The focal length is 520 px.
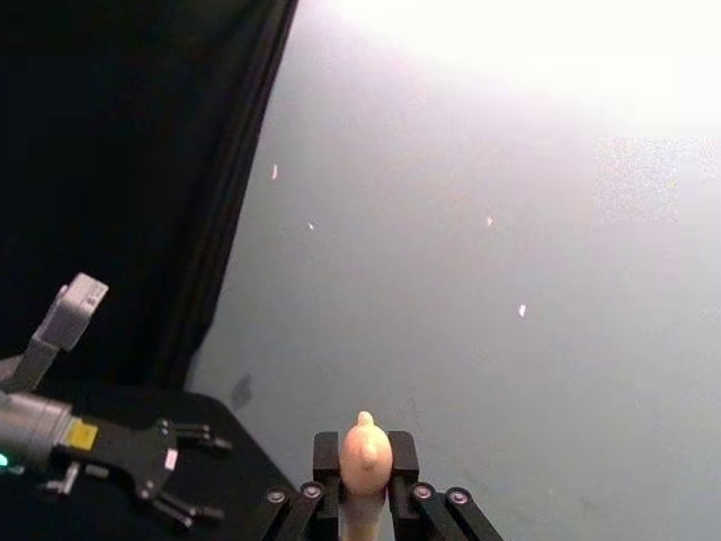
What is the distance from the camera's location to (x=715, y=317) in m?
0.411

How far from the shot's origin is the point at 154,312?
1047mm

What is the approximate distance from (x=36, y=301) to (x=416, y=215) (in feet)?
2.322

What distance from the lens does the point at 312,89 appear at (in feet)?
3.136

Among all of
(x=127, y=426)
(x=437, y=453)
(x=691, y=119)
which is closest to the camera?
(x=691, y=119)

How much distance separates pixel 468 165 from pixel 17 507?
0.624 meters

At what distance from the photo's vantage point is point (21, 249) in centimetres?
87.3

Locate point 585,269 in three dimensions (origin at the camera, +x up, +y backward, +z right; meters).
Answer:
(0.001, -0.499, 0.214)

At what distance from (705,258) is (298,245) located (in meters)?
0.601

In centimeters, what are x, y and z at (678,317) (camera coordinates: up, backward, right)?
(-3.9, -43.0, 26.0)

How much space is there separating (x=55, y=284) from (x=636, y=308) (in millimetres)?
923

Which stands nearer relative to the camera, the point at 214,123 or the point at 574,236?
the point at 574,236

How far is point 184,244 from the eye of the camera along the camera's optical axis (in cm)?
105.1

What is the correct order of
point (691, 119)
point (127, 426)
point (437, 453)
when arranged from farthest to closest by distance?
point (127, 426), point (437, 453), point (691, 119)

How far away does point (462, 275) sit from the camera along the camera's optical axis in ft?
1.998

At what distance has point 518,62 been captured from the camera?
0.611 meters

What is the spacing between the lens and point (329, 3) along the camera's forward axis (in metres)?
0.973

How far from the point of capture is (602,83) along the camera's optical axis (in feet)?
1.723

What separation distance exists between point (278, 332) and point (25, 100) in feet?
1.864

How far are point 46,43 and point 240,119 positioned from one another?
35.4cm

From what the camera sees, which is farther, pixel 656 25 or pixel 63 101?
pixel 63 101

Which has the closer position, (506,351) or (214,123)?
(506,351)

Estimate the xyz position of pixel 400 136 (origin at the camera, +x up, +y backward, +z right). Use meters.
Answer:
(0.190, -0.743, 0.056)
